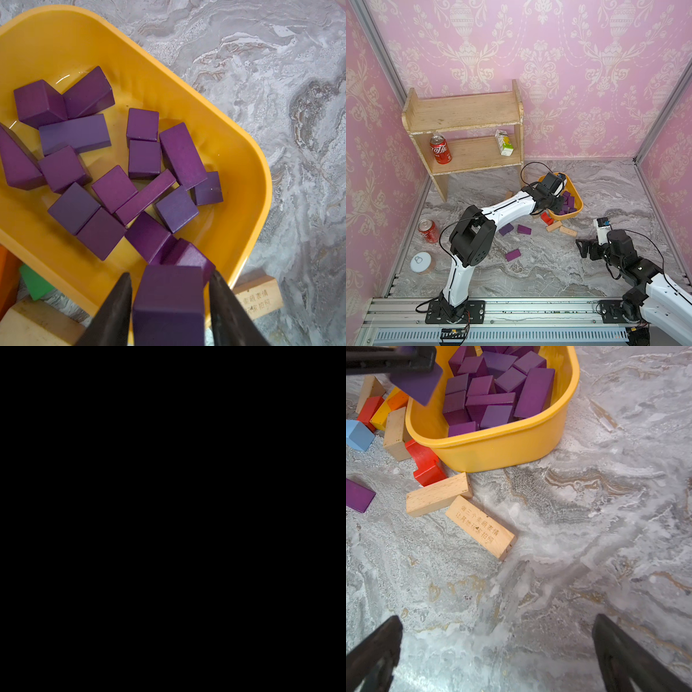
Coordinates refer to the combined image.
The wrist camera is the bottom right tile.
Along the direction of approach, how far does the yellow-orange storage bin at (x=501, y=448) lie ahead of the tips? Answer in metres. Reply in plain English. The approach-axis offset between the TCP and the yellow-orange storage bin at (x=501, y=448) is 0.125 metres.
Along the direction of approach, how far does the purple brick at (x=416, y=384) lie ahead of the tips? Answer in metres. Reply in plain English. The approach-axis offset between the TCP and the purple brick at (x=416, y=384) is 0.104 metres.
